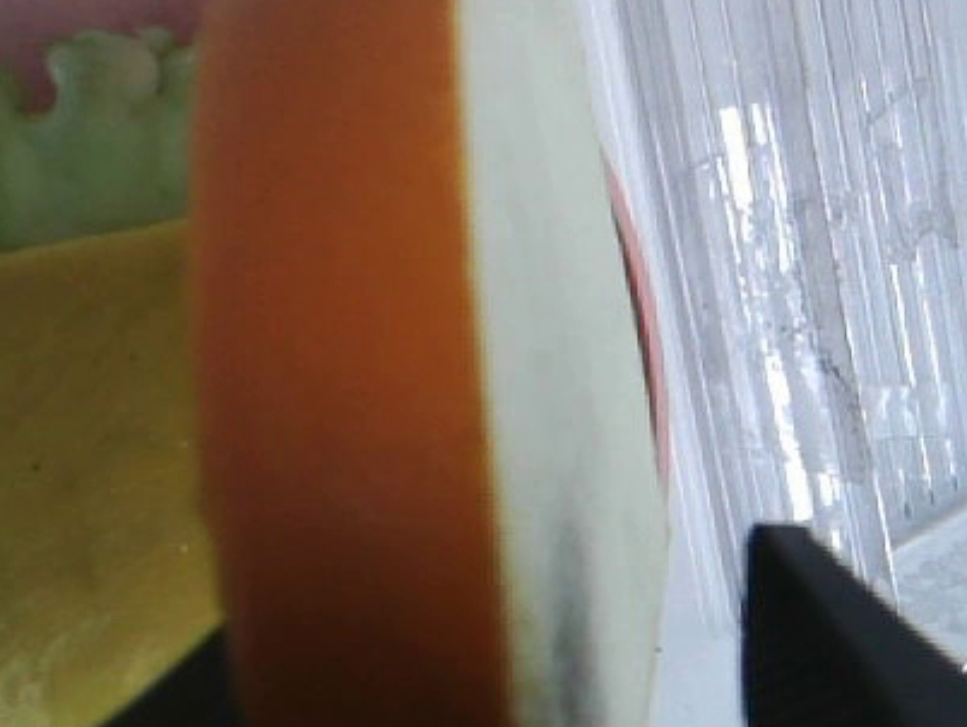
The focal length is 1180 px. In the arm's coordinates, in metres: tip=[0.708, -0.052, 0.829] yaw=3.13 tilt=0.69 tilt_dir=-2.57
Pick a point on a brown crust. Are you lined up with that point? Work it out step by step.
Brown crust: pixel (337, 331)
Spot straight below the gripper: (211, 482)
Gap right in the image ≈ -0.040 m, after correcting for the viewing angle (in raw pixels, the point is right of the landing spot)
Gap up in the image ≈ 0.031 m
Image right, in the arm's axes = (cos(yaw), sin(yaw)) = (cos(3.13), sin(3.13)) = (-1.000, 0.012)
Image up, in the arm's axes = (-sin(yaw), cos(yaw)) = (-0.012, -1.000)
Move = gap right × image right + gap up × image up = -0.040 × (-1.000, 0.012) + 0.031 × (-0.012, -1.000) = (0.040, -0.031) m
Target = tip + move = (0.708, -0.052) + (0.040, -0.031) = (0.748, -0.083) m
Distance to move = √(0.040² + (-0.031)²) = 0.051 m
Lined up (within 0.02 m)? 0.051 ≥ 0.02, so no
